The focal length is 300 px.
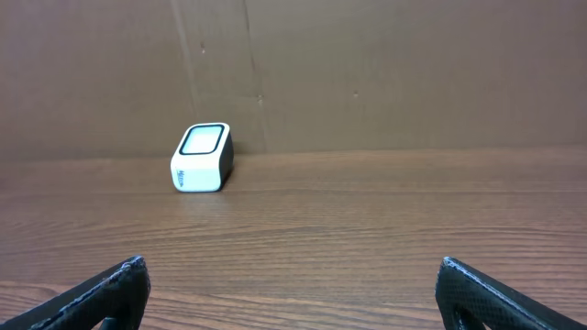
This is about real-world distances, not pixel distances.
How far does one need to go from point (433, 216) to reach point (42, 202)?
2.241ft

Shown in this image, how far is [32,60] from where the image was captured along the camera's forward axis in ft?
2.20

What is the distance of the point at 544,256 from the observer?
1.068 feet

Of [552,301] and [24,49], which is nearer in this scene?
[552,301]

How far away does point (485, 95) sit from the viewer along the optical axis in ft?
1.79

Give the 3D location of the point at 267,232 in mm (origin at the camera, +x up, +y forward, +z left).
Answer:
(-95, 411, 32)

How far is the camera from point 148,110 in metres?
0.68

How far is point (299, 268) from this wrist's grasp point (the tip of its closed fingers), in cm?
26.5

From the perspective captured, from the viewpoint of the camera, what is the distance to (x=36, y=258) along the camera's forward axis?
407 mm

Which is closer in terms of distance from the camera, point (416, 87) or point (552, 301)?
point (552, 301)

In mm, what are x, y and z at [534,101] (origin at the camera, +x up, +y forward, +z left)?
(114, 537, -444)

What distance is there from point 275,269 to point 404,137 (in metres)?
0.40

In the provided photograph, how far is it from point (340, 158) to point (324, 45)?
0.22m

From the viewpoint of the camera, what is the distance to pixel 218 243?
399mm

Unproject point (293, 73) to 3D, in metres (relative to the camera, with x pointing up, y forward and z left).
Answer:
(0.178, 0.588, -0.005)

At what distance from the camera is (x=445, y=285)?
0.09 m

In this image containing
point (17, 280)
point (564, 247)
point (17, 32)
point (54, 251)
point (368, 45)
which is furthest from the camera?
point (17, 32)

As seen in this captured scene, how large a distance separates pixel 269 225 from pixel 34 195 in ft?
1.67

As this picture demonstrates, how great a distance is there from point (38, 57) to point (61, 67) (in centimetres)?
5.5

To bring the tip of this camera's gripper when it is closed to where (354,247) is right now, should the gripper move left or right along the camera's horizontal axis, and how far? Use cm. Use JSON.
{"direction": "right", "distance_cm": 7.9}

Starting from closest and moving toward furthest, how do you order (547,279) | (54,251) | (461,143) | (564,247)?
1. (547,279)
2. (564,247)
3. (54,251)
4. (461,143)

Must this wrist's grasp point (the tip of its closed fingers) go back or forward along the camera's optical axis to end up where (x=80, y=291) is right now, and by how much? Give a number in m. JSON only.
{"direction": "back", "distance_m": 0.026}

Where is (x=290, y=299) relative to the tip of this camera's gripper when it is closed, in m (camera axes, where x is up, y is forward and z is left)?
(-0.105, 0.212, 0.000)

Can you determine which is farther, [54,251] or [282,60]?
[282,60]

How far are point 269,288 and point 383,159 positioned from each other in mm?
356

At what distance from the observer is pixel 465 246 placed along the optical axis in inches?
13.77

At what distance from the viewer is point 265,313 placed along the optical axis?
295mm
